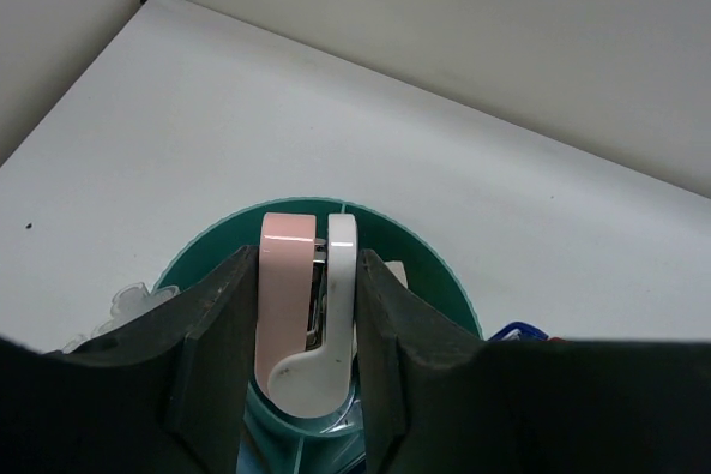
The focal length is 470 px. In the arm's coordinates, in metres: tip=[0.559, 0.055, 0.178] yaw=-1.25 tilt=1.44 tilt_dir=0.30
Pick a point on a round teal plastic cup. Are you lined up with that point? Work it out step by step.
Round teal plastic cup: at (432, 281)
Going straight down, the gripper lands at: (305, 257)
Error right in the image ≈ 0.069 m
Error up in the image ≈ 0.023 m (measured in the arm's xy plane; from this camera angle, the point appears below the landing spot)
Image right, in the arm's axes = (cos(yaw), sin(yaw)) = (cos(-1.25), sin(-1.25)) = (0.315, -0.949)
Image up, in the arm's axes = (-sin(yaw), cos(yaw)) = (0.949, 0.315)
Move = error right × image right + error up × image up = 0.069 × (0.315, -0.949) + 0.023 × (0.949, 0.315) = (0.044, -0.058) m
Target = tip + move = (0.559, 0.055) + (0.044, -0.058) = (0.603, -0.003) m
Distance to move = √(0.044² + (-0.058)²) = 0.073 m
Lined up (within 0.02 m)? 0.073 ≥ 0.02, so no
